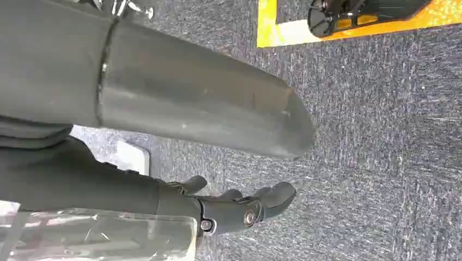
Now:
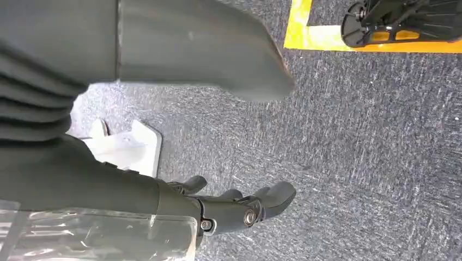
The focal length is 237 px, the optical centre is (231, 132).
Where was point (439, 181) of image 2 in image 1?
[418, 147]
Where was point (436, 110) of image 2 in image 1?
[404, 82]
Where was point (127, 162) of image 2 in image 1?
hidden
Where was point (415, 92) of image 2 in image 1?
[383, 69]
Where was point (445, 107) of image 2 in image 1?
[411, 79]
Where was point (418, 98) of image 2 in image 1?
[387, 75]
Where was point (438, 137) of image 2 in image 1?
[411, 107]
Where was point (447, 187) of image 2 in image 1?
[427, 152]
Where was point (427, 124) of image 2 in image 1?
[399, 97]
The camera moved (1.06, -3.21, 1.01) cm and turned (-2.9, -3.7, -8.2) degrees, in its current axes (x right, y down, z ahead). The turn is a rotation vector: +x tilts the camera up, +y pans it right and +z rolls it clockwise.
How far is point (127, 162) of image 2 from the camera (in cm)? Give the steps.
Same point in image 1: hidden, so can't triangulate
Estimated depth ≈ 124.1 cm
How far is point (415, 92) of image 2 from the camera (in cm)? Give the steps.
Same point in image 1: (383, 69)
Lens distortion: small
Without the rotation = (383, 69) rotated by (2.9, 3.7, 8.2) degrees = (417, 78)
Parallax in y = 78 − 92 = -14 px
Pixels from centre = 78 − 132 = -54 px
Depth = (focal length × move down − pixels from centre × move ahead) ÷ parallax = (237 × (-3.21) − (-54) × 1.01) ÷ (-14) = (-760.77 − (-54.54)) ÷ (-14) = -706.23 ÷ (-14) = 50.4 cm
